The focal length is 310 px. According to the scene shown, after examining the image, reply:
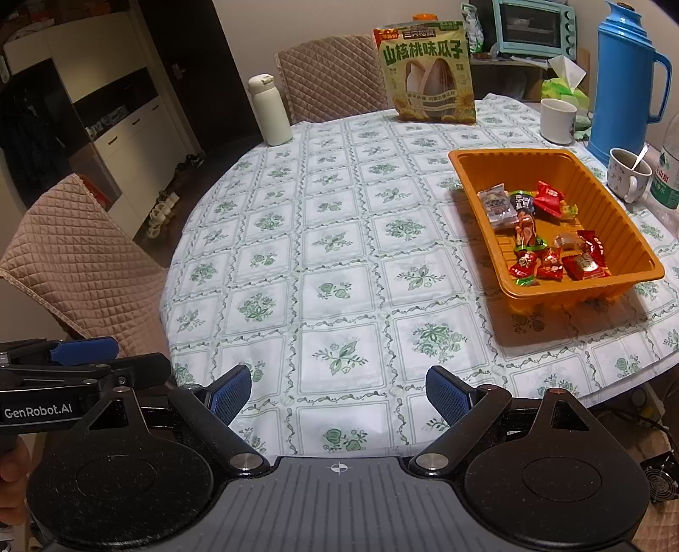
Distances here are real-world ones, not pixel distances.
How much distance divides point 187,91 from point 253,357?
329.8cm

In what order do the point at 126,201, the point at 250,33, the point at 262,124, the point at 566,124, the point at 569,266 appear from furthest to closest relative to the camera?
the point at 126,201 → the point at 250,33 → the point at 262,124 → the point at 566,124 → the point at 569,266

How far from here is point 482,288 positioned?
328mm

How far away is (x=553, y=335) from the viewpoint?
0.888ft

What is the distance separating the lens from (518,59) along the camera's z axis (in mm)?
888

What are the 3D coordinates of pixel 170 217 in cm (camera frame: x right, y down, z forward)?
(-132.1, -60.1, 219.8)

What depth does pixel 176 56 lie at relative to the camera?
214.0cm

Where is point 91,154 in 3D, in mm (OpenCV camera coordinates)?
(-1718, -968, 1548)

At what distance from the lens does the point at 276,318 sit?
365mm

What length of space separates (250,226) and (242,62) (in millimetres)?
1256

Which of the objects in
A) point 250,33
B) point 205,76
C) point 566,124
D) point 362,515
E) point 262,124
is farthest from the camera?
point 205,76

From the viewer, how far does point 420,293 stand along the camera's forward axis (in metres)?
0.344

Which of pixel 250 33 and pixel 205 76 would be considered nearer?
pixel 250 33

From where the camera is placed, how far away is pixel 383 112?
2.390 feet

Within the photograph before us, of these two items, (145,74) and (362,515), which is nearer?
(362,515)

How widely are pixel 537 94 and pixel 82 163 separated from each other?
2738mm

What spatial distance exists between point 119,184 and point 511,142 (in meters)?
2.420

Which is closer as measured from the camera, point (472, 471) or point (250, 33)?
point (472, 471)

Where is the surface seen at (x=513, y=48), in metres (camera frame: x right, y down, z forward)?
(0.738, -1.039, 0.882)

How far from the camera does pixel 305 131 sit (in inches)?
28.96

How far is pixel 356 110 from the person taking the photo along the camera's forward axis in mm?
1224

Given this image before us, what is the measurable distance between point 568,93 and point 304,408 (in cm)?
90.2

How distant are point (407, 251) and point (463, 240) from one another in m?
0.074
